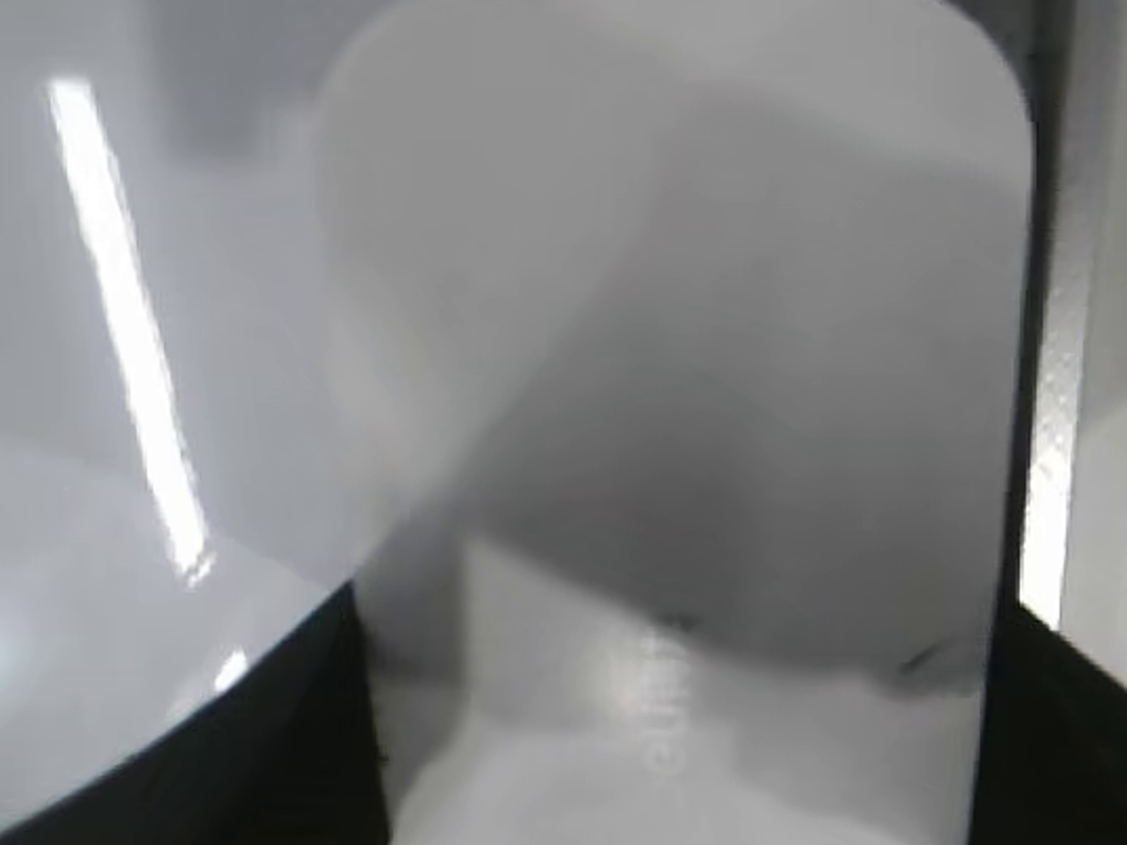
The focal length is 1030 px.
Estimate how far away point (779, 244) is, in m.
0.089
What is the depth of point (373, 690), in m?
0.103
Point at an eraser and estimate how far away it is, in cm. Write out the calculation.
Location: (684, 375)
Edges: (396, 468), (1008, 468)
Size in pixels = 1008 − 396 = 612 px
Real size ≈ 5.6 cm
Distance = focal length × real size ÷ size in pixels = 1030 × 5.6 ÷ 612 = 9.4 cm
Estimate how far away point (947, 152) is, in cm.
8.7
